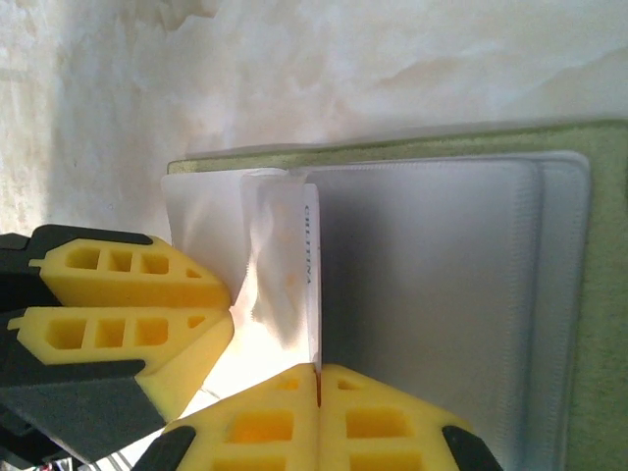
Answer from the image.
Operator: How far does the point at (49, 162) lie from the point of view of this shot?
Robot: 0.292 m
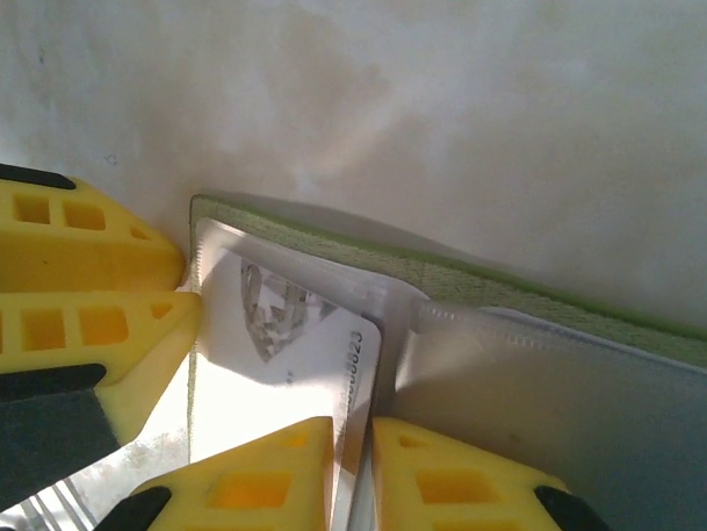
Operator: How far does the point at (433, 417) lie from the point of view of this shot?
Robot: 0.090 m
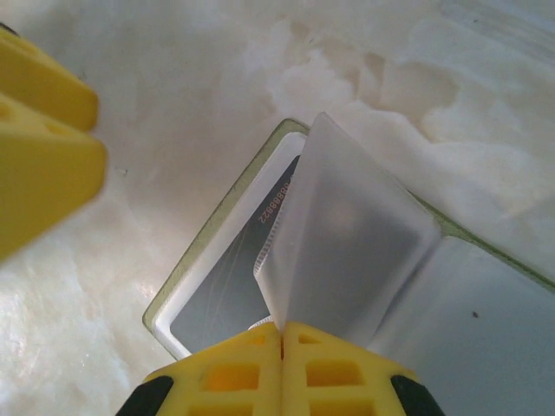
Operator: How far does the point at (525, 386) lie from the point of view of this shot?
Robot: 0.110 m
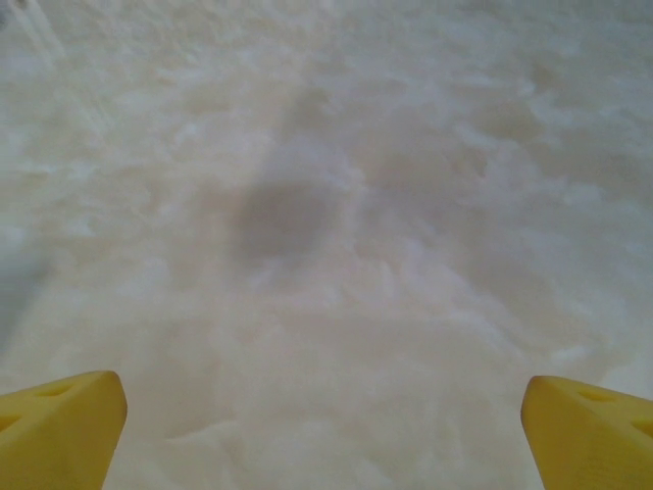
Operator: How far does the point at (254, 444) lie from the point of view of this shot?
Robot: 0.128 m
